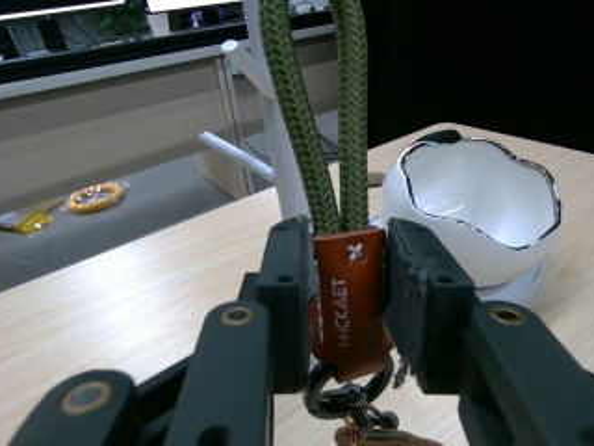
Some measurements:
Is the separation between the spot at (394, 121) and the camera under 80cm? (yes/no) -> no
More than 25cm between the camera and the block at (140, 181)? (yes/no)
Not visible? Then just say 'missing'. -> missing
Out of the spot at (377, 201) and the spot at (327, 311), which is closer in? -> Closer: the spot at (327, 311)
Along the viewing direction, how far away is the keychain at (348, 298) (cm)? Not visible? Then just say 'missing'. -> I'd estimate 9.5cm.
